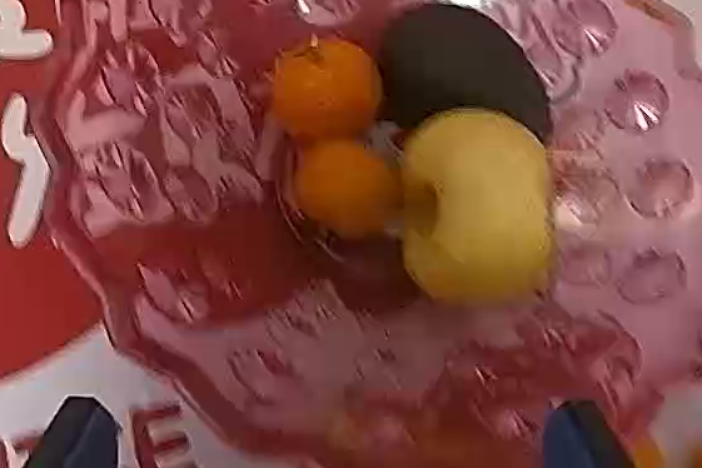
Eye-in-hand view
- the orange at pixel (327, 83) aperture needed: 4.4 cm
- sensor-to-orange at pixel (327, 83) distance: 30.0 cm
